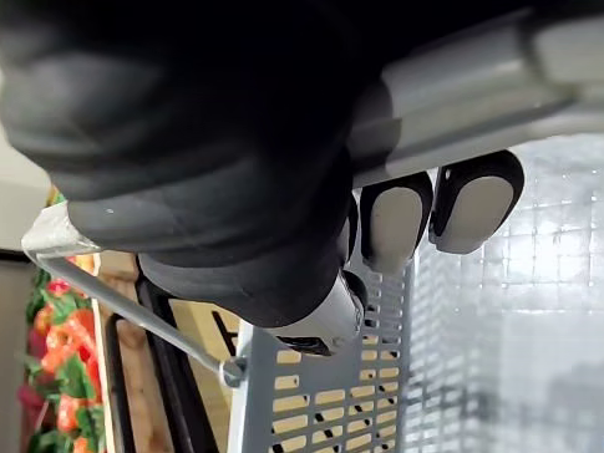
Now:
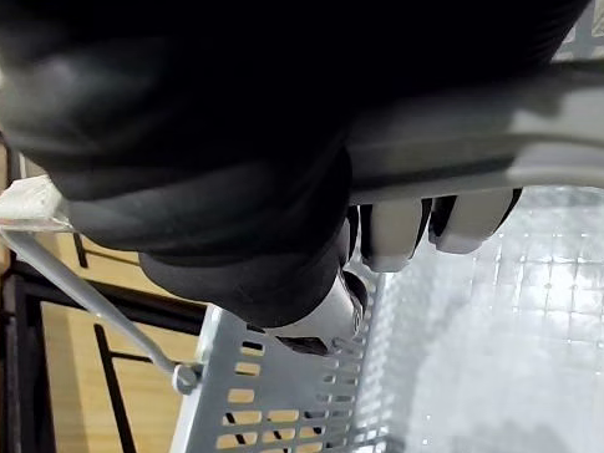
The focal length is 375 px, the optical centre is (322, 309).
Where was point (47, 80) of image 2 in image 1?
on the gripper
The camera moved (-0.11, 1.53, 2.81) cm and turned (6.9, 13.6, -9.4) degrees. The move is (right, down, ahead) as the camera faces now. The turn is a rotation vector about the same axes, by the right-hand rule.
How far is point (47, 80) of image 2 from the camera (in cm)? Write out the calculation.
Same point in image 1: it moves with the camera, so can't triangulate
Estimated depth ≈ 4.2 cm
